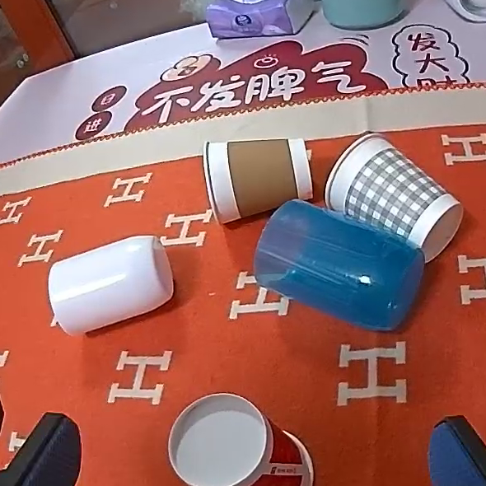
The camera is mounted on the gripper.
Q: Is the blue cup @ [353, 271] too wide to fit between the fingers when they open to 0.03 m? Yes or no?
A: yes
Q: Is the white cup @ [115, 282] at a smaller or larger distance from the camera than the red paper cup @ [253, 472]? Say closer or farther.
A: farther
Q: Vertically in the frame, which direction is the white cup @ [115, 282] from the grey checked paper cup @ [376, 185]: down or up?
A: down
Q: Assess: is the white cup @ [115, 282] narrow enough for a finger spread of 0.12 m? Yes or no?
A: yes
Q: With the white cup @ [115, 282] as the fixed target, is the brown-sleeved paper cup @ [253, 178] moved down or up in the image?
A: down
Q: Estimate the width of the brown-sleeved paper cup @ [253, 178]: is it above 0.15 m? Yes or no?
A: no
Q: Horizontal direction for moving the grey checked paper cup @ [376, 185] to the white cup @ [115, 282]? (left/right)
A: left
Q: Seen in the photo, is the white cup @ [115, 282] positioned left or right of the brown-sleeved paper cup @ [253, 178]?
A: left
